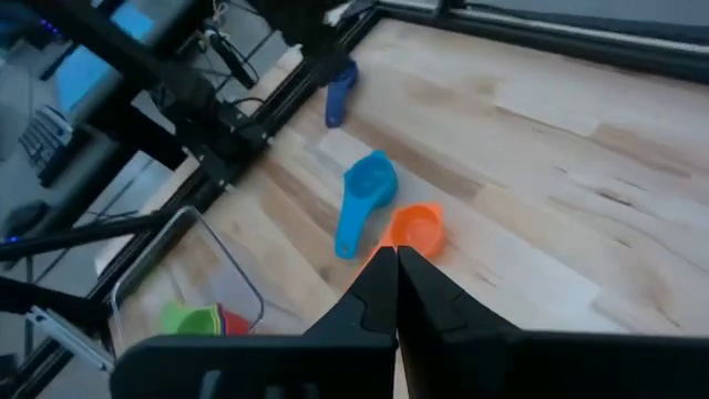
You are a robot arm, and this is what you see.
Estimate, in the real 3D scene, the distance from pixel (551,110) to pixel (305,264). Somewhere around 35.2 cm.
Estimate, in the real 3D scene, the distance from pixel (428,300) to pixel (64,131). Somewhere around 113.0 cm.
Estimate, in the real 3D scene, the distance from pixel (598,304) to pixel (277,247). Somewhere around 38.1 cm.
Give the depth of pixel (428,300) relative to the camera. Depth: 7.1 cm.
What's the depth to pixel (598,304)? Roughly 30.4 cm from the viewpoint.
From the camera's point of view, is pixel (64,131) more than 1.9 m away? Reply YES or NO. NO.
